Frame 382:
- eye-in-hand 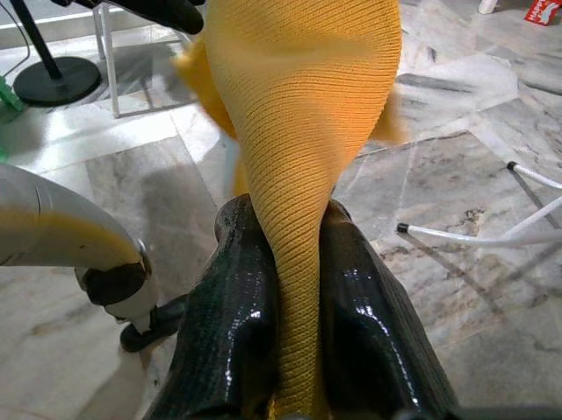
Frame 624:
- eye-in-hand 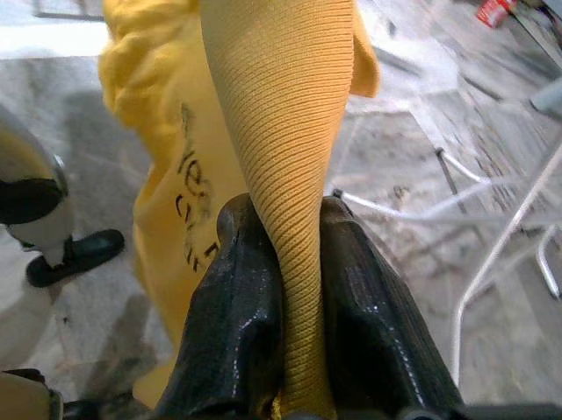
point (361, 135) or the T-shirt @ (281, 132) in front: The T-shirt @ (281, 132)
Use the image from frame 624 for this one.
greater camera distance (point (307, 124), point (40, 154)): Point (40, 154)
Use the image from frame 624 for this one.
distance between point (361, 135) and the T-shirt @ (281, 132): 112.0 cm
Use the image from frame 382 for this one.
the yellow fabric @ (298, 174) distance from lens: 6.7 cm
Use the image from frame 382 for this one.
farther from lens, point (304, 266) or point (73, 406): Point (73, 406)
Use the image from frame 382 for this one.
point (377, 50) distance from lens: 10.2 cm
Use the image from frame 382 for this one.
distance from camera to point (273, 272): 6.0 cm
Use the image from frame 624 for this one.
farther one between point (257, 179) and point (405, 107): Point (405, 107)
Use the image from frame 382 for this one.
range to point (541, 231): 95.4 cm
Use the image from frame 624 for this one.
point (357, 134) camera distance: 113.2 cm
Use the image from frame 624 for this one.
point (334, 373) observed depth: 6.0 cm
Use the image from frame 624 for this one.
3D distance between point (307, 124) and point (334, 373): 4.6 cm
